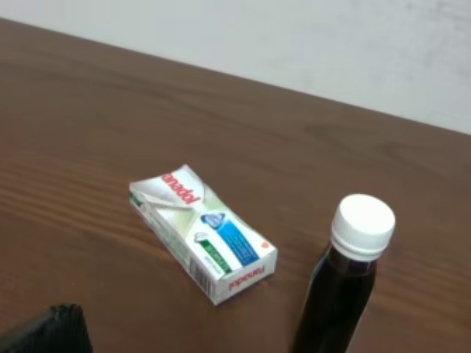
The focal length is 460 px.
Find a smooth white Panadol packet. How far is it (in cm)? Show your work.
Location: (221, 251)
Edge pixels: (171, 253), (226, 207)
Apparent span = sqrt((226 - 171)^2 + (253 - 207)^2) = 72 px
Physical span: about 4.9 cm
Depth = focal length * physical span / apparent span = 460 * 4.9 / 72 = 31.3 cm
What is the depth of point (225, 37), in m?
0.594
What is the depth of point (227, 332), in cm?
28.2
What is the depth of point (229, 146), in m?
0.465
